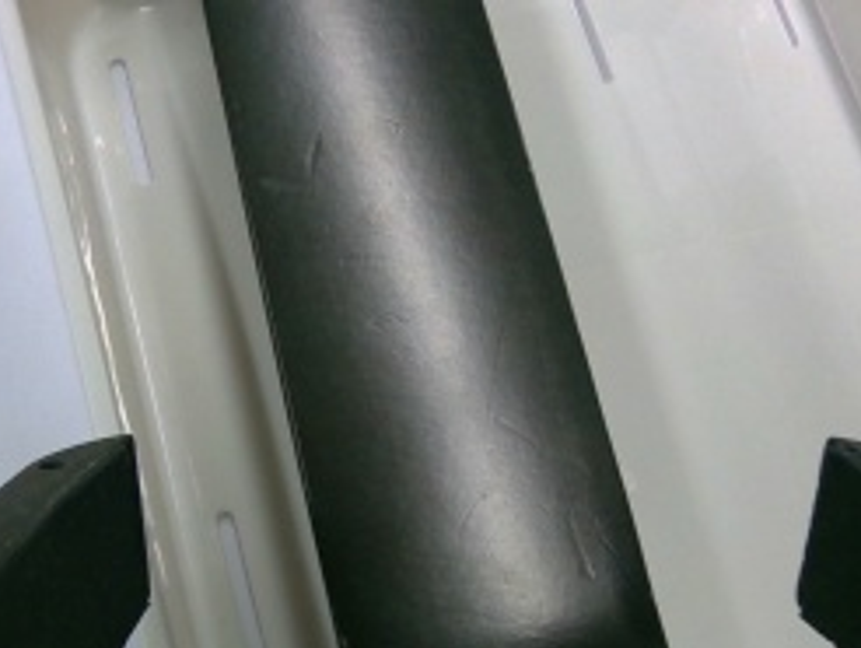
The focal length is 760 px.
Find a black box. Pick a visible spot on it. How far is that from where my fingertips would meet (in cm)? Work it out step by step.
Where the fingertips would meet: at (465, 464), depth ≈ 11.2 cm
Black box: at (435, 383), depth ≈ 11.8 cm
Ahead = object depth − fingertip depth = 11.8 − 11.2 = 0.6 cm
Right of the fingertips ≈ -0.4 cm
Down from the fingertips ≈ -1.2 cm
Distance = √(ahead² + right² + down²) = √(0.6² + (-0.4)² + (-1.2)²) = 1.4 cm
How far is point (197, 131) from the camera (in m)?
0.183
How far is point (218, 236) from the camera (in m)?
0.178
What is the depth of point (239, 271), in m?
0.177
